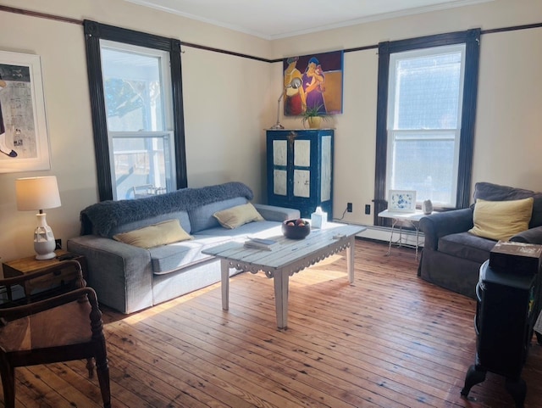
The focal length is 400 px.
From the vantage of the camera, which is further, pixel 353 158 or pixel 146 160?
pixel 353 158

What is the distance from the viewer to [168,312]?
10.5 feet

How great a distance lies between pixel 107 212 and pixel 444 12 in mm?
3902

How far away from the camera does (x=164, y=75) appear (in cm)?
429

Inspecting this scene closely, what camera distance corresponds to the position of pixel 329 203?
5.23 m

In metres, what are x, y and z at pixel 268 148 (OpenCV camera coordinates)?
(-0.04, -0.73, 5.32)

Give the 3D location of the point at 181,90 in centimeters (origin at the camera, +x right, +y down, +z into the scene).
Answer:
(-98, -124, 441)

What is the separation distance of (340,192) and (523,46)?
96.5 inches

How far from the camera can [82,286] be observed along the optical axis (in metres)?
2.38

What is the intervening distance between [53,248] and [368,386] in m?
2.55

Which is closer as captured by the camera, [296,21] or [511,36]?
[511,36]

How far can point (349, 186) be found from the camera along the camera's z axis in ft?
16.9

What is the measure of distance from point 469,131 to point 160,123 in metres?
3.27

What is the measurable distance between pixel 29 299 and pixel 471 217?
3.78 meters

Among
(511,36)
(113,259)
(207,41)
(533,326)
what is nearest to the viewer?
(533,326)

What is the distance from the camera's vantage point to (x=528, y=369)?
237cm

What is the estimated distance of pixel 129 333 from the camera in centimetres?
286

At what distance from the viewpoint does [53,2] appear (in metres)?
3.31

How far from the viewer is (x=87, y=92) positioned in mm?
3602

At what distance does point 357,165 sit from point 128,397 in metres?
3.74

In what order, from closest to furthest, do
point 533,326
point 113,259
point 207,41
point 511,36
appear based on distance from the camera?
point 533,326, point 113,259, point 511,36, point 207,41

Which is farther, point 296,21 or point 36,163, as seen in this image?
point 296,21

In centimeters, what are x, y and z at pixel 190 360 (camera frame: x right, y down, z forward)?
(-50, 97, 252)
